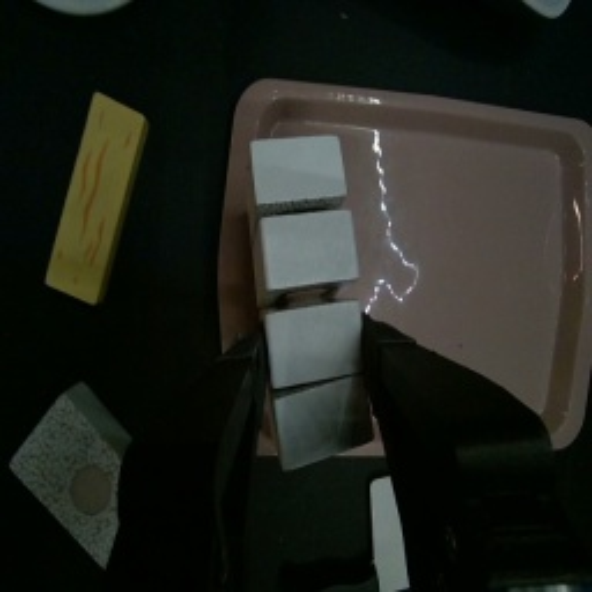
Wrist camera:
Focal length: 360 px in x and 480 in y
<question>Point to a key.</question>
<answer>This photo doesn't show any key.</answer>
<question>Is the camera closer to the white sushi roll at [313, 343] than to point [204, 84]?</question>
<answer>Yes.</answer>
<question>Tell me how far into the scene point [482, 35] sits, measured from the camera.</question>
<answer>Around 22.8 centimetres.</answer>
